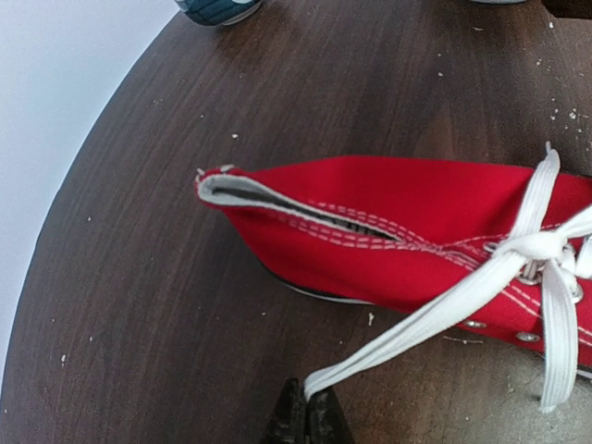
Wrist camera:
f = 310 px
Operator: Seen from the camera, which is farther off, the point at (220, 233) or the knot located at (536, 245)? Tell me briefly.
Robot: The point at (220, 233).
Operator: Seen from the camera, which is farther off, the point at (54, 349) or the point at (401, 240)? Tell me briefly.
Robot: The point at (54, 349).
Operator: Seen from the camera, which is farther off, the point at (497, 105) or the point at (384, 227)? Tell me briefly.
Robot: The point at (497, 105).
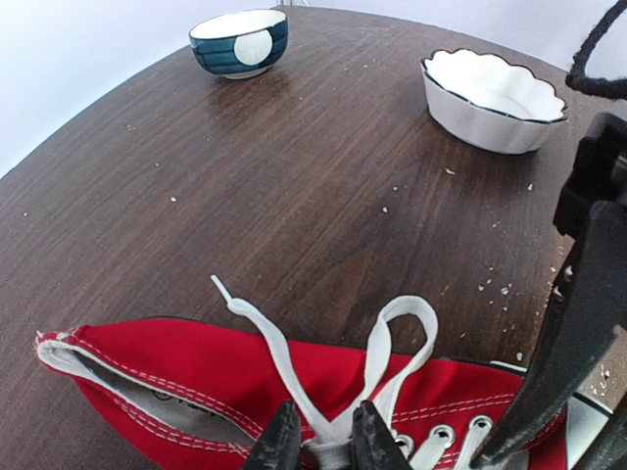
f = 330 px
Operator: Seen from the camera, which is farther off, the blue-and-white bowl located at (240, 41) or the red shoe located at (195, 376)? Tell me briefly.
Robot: The blue-and-white bowl.
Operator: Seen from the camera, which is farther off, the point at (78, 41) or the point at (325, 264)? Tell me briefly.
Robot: The point at (78, 41).
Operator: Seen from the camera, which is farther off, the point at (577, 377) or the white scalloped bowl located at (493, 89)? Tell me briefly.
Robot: The white scalloped bowl located at (493, 89).
